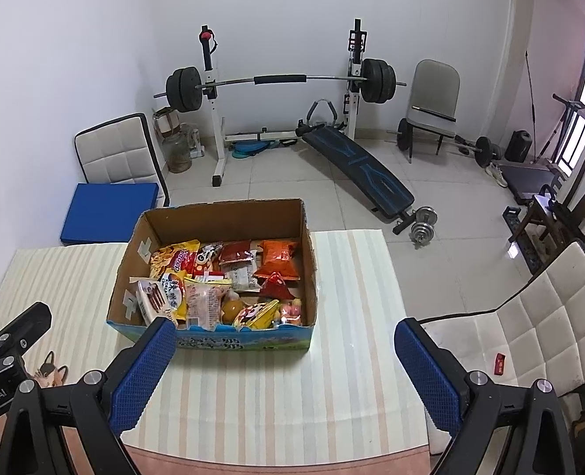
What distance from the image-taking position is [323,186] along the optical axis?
1837 millimetres

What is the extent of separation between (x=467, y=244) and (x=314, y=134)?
1.312 meters

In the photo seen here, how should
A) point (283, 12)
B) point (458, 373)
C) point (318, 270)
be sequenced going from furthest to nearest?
point (283, 12), point (318, 270), point (458, 373)

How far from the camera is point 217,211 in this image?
0.515 meters

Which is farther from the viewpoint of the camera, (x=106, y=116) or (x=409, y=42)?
(x=409, y=42)

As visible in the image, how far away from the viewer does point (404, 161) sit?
2052 millimetres

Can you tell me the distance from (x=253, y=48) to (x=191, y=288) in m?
1.876

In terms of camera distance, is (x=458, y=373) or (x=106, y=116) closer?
(x=458, y=373)

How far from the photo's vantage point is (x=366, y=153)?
177.9 cm

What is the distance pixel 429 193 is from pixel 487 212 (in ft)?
1.679

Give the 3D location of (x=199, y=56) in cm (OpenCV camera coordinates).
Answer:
(-68.3, -135.4, 160.6)

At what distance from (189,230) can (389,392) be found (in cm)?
49.8

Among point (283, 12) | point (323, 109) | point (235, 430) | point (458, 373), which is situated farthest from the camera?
point (323, 109)

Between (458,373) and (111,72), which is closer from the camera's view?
(458,373)

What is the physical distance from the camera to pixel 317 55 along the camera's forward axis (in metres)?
1.672

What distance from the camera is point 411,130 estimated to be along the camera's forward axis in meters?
1.808

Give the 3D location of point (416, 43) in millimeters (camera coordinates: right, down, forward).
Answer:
(969, -1503, 1533)

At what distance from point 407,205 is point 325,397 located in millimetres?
1464

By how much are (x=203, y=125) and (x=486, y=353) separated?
2.391 m

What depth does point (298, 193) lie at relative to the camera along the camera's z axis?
5.896 ft

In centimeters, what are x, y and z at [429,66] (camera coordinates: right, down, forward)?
(107.2, -133.5, 160.2)

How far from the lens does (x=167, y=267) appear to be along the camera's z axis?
485mm

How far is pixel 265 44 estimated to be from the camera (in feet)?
5.218
